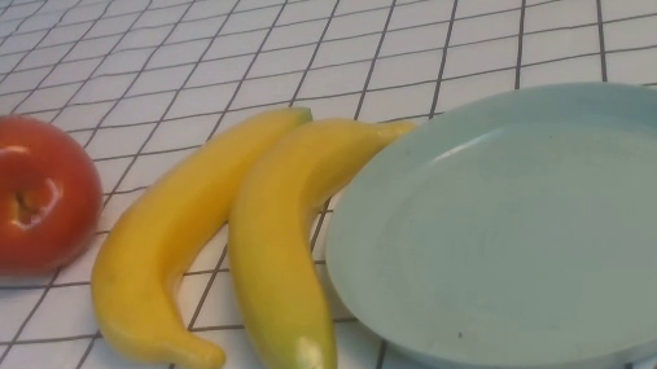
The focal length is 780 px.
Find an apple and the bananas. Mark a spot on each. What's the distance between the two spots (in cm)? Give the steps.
Apple: at (47, 207), depth ≈ 38.5 cm
Bananas: at (182, 241), depth ≈ 36.4 cm
Gap in the image plane ≈ 7.3 cm
Depth gap = 38.5 - 36.4 = 2.1 cm
Distance = √(gap in the image plane² + depth gap²) = √(7.3² + 2.1²) = 7.6 cm
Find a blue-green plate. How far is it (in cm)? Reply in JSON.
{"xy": [559, 222], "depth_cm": 33.1}
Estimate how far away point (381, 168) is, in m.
0.372
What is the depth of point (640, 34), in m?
0.446
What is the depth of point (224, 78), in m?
0.546
